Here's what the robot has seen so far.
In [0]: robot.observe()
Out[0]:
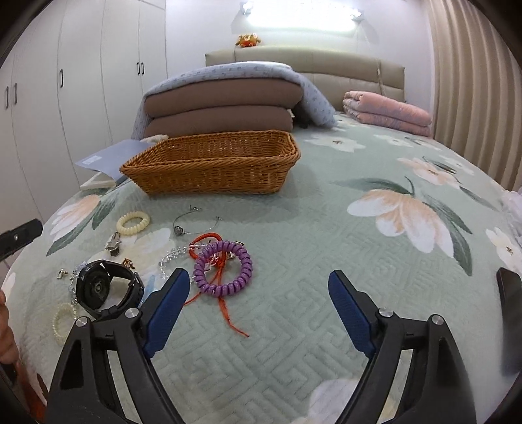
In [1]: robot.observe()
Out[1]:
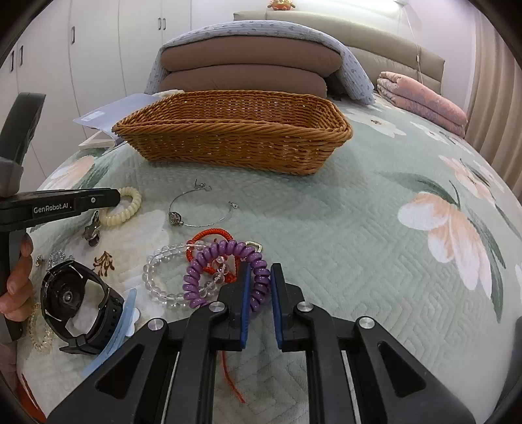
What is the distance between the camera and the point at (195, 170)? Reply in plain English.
The depth is 22.1 cm.
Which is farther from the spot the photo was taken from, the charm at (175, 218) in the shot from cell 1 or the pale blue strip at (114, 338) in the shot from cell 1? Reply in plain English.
The charm is deeper.
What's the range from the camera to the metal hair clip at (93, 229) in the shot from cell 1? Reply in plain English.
Roughly 14.8 cm from the viewpoint.
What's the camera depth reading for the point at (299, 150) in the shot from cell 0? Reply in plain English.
The depth is 26.5 cm.
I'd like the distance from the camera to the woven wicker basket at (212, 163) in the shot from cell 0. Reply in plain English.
24.2 cm or so.
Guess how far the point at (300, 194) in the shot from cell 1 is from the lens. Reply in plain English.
19.5 cm from the camera.
